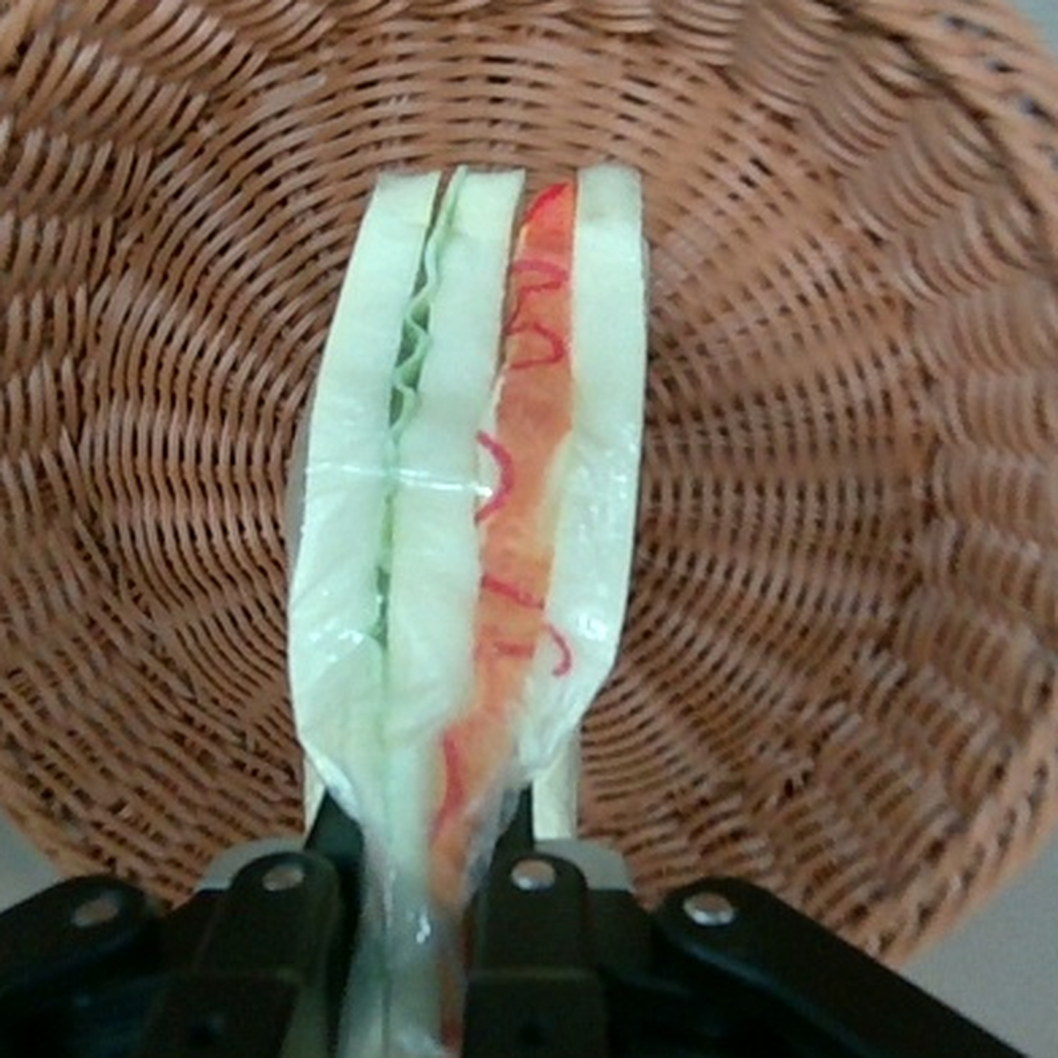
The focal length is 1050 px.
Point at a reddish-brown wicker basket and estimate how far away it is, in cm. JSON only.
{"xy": [136, 147], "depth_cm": 25.2}
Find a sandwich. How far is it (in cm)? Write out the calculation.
Position in the image: (469, 526)
Opposite edges: (289, 611), (618, 642)
Size in the image = √((618 - 289)² + (642 - 611)²) = 330 px
Physical size ≈ 4.4 cm
Distance from the camera = focal length × physical size / size in the image = 1050 × 4.4 / 330 = 14.0 cm
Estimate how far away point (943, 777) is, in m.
0.24
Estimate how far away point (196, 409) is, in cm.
27.3
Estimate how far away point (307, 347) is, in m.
0.26
